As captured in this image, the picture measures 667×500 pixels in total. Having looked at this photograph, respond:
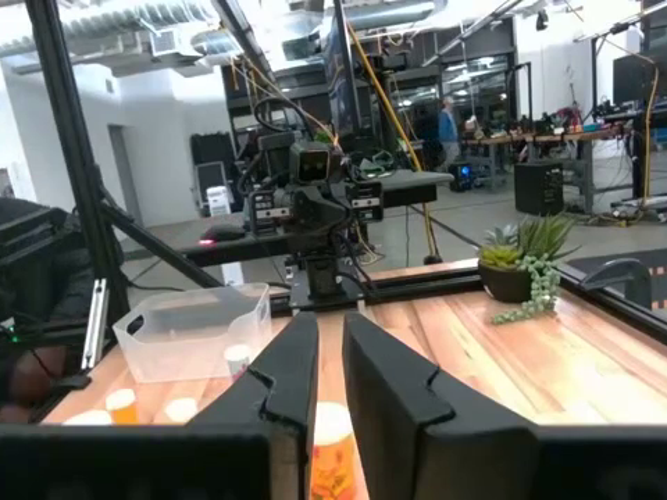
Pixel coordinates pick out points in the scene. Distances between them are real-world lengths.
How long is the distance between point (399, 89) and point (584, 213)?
7.104ft

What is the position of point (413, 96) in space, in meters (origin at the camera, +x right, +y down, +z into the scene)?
(0.831, -1.625, 4.857)

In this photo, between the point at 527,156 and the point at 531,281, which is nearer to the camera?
the point at 531,281

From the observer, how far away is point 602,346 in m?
0.553

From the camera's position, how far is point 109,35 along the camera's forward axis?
385.5cm

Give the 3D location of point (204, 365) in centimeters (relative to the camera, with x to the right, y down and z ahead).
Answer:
(-16.6, 14.9, 56.3)

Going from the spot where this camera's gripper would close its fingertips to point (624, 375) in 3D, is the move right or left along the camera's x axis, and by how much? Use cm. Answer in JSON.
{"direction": "right", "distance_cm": 29.9}

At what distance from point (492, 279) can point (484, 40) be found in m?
4.787

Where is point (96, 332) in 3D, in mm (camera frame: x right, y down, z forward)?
(-376, 131, 679)

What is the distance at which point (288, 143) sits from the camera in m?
0.627

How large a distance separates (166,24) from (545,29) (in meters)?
3.576

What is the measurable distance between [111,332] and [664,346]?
2.522 ft

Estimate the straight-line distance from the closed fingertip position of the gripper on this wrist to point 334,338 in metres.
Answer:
0.563

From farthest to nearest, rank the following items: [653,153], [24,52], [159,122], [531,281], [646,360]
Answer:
[159,122] > [653,153] > [24,52] > [531,281] > [646,360]

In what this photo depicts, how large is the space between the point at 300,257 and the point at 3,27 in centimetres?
424.9

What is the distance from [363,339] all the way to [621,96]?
16.143ft

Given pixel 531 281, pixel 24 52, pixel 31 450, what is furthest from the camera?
pixel 24 52

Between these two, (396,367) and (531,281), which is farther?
(531,281)

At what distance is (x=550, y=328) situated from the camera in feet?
2.019

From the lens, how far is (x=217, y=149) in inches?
185.52

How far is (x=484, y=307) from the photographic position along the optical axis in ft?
2.321

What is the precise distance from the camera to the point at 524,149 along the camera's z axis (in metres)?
4.696

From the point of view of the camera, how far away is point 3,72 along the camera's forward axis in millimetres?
3873

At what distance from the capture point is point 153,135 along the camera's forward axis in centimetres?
470.2

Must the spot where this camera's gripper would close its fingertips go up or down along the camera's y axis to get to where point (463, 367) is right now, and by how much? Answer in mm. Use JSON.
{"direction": "down", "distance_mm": 118}

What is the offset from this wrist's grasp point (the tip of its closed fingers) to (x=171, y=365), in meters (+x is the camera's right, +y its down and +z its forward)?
(-0.210, 0.131, 0.453)

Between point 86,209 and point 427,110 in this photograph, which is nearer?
point 86,209
